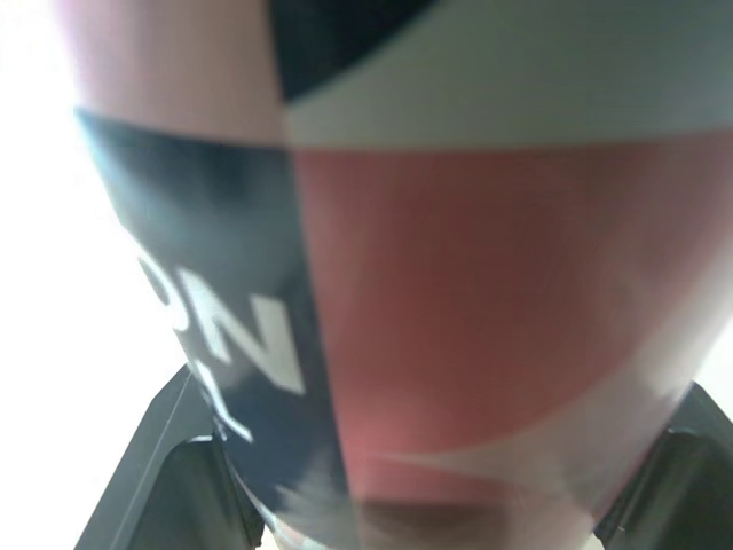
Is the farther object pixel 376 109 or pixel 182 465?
pixel 182 465

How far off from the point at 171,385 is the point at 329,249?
1.63 inches

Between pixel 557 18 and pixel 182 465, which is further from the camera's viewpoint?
pixel 182 465

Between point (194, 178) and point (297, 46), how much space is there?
0.054 feet

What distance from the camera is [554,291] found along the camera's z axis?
4.5cm

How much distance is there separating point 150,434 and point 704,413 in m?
0.077

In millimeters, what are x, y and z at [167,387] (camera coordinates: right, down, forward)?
(-31, 18, 69)

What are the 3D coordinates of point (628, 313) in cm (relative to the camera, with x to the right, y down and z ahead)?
(2.8, 0.4, 4.8)

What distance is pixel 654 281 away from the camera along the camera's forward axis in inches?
1.83

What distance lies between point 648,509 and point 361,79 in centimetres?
6.8

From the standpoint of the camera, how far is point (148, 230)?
52 millimetres

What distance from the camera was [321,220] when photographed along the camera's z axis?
0.043m

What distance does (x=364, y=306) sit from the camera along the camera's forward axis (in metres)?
0.047

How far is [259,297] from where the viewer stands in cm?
5.0

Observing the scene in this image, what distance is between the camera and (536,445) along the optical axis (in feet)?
0.186

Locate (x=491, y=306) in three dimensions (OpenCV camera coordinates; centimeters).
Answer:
(1.3, 0.3, 4.6)

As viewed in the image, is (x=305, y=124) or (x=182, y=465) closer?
(x=305, y=124)

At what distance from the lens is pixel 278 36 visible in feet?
0.119

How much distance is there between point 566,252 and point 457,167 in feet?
0.046

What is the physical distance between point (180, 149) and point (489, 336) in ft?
0.120

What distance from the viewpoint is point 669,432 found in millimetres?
60
